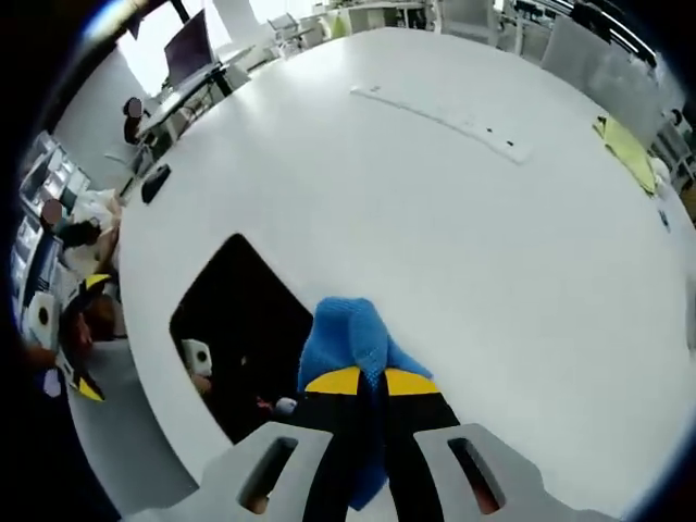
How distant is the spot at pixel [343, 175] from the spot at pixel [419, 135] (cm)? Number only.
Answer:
11.0
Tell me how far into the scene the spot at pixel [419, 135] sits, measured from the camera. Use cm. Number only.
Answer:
24.3
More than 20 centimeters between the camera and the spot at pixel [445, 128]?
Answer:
yep
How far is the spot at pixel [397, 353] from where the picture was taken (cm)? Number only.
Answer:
11.6
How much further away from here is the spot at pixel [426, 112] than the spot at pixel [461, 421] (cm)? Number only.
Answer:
12.2
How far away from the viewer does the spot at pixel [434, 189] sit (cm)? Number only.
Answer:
21.1
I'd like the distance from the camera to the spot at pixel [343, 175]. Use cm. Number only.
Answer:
23.6
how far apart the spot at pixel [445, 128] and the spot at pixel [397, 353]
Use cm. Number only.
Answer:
27.0
